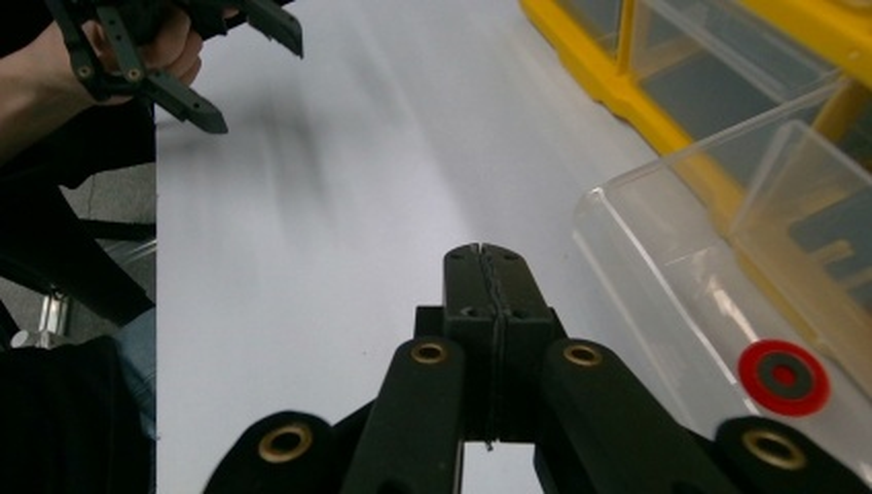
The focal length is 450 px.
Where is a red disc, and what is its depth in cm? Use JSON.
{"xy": [782, 375], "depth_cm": 18.6}
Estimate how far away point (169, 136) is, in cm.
41.2
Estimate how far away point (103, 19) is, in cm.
24.0
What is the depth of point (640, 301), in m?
0.227
